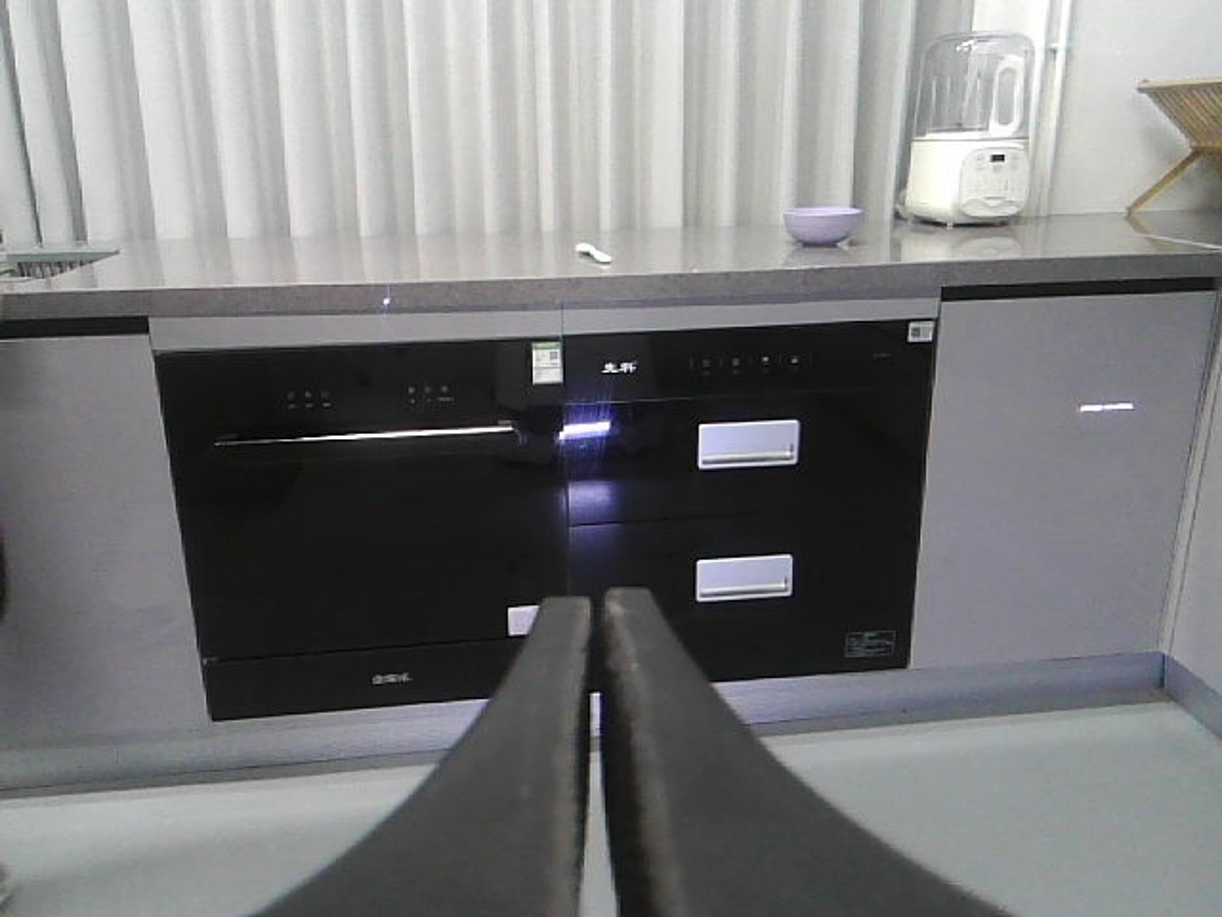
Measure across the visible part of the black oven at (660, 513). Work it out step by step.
Real size ~ 116.4 cm
Opposite edges: (182, 536), (918, 502)
Apparent size = sqrt((918 - 182)**2 + (536 - 502)**2) = 737 px
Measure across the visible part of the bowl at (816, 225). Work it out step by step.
Real size ~ 11.7 cm
Opposite edges: (785, 225), (856, 225)
Apparent size = 856 - 785 = 71 px
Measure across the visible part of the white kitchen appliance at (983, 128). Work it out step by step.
Real size ~ 23.4 cm
Opposite edges: (912, 127), (1027, 129)
Apparent size = sqrt((1027 - 912)**2 + (129 - 127)**2) = 115 px
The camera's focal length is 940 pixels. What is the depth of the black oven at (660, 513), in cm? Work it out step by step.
Distance from the camera = focal length * real size / apparent size = 940 * 116.4 / 737 = 148.5 cm
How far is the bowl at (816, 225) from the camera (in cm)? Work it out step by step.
Distance from the camera = focal length * real size / apparent size = 940 * 11.7 / 71 = 154.9 cm
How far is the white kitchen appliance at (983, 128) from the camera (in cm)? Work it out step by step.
Distance from the camera = focal length * real size / apparent size = 940 * 23.4 / 115 = 191.3 cm
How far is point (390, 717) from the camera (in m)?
1.597
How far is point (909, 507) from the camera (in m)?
1.577
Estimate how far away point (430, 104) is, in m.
1.919
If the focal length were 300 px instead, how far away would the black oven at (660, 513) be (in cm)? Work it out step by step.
Distance from the camera = focal length * real size / apparent size = 300 * 116.4 / 737 = 47.4 cm
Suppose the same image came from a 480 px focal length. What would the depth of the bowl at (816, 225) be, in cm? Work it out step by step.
Distance from the camera = focal length * real size / apparent size = 480 * 11.7 / 71 = 79.1 cm
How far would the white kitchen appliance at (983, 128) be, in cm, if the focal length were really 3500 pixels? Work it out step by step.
Distance from the camera = focal length * real size / apparent size = 3500 * 23.4 / 115 = 712.2 cm
